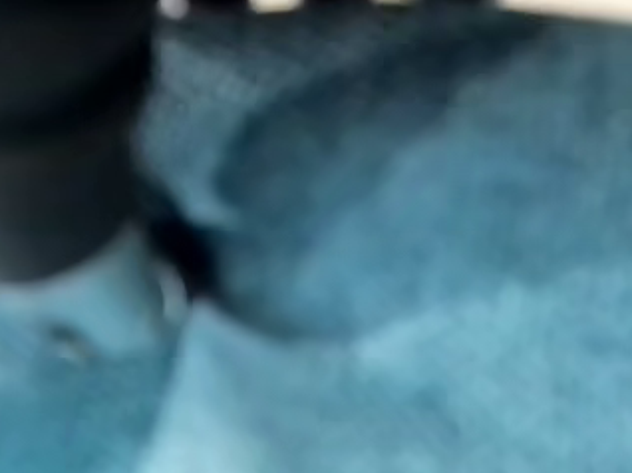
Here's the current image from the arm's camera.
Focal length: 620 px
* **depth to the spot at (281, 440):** 88 millimeters
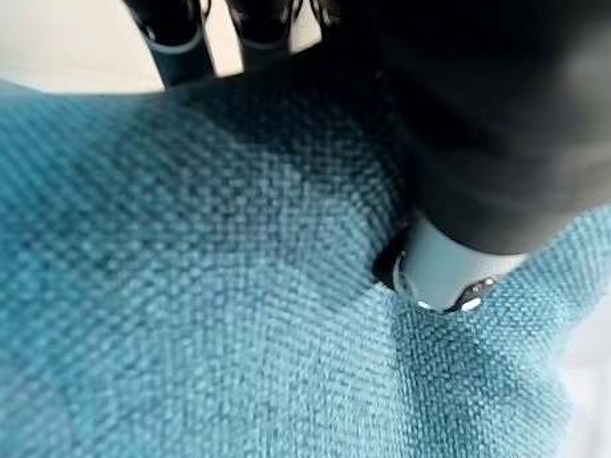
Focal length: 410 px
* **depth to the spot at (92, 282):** 78 millimeters
